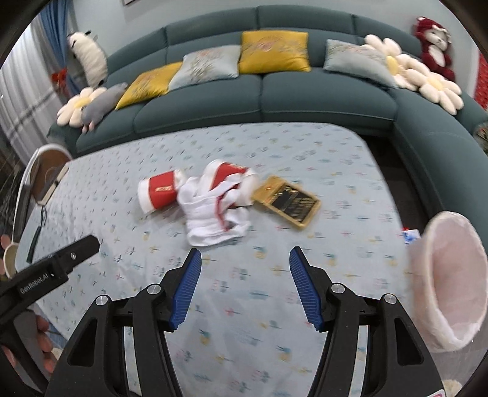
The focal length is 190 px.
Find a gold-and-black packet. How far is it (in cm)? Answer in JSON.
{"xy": [288, 202], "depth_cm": 27.2}
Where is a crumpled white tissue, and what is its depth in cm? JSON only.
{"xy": [213, 211], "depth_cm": 26.2}
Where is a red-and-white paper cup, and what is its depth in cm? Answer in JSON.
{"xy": [158, 190], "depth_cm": 29.3}
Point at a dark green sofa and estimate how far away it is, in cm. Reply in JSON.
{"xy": [305, 100], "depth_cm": 69.3}
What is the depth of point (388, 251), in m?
0.207
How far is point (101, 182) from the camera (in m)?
0.409
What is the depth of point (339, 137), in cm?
36.9
